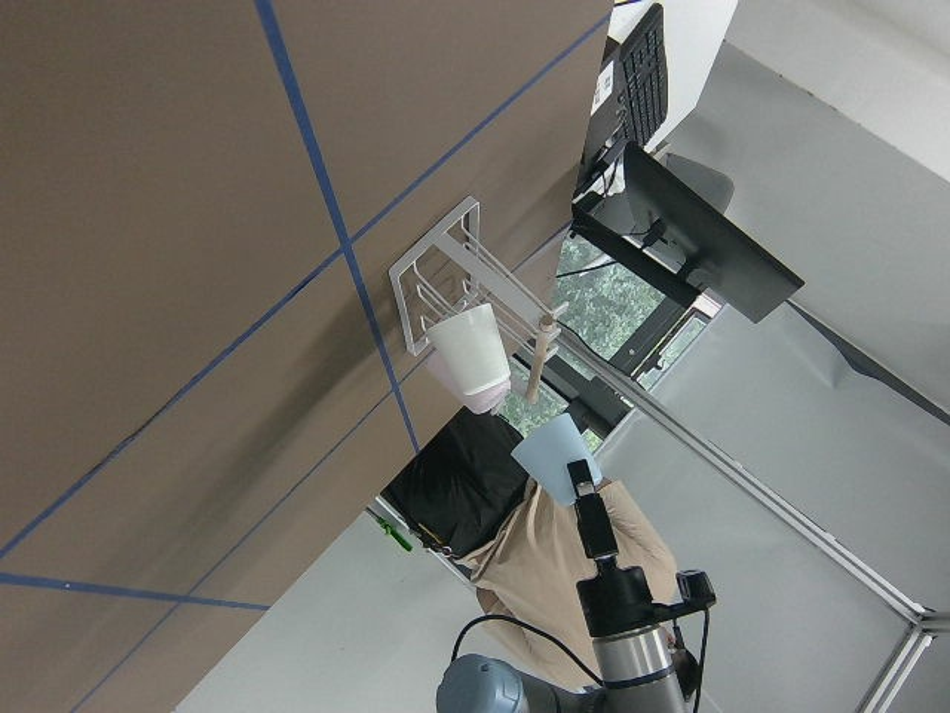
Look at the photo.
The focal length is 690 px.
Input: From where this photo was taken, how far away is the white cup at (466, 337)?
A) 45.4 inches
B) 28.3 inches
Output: B
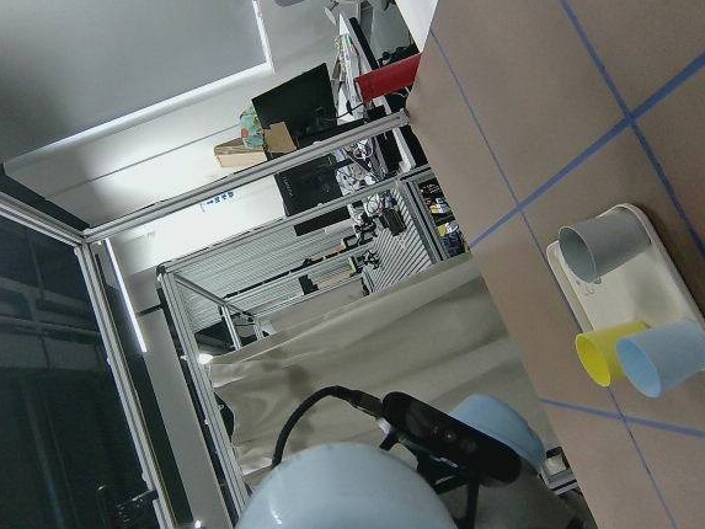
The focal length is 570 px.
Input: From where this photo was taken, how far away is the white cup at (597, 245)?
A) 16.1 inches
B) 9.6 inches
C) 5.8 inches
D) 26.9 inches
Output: D
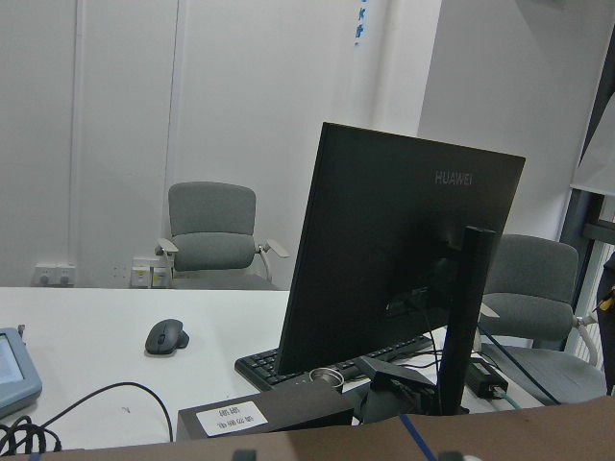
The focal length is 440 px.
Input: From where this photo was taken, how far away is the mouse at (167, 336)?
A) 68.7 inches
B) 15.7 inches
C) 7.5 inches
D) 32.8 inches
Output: D
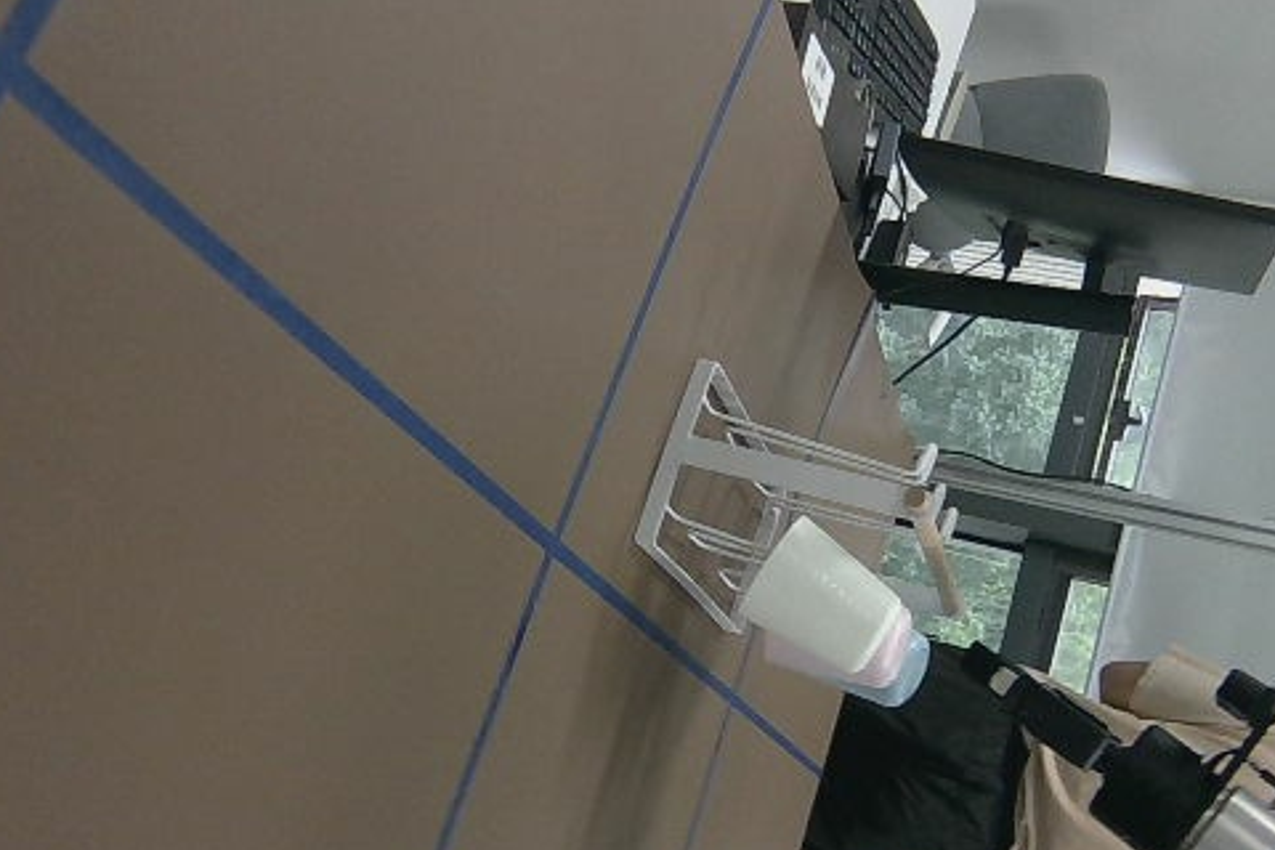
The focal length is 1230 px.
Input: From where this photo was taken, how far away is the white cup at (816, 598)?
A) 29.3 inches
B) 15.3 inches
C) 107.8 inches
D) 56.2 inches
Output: A
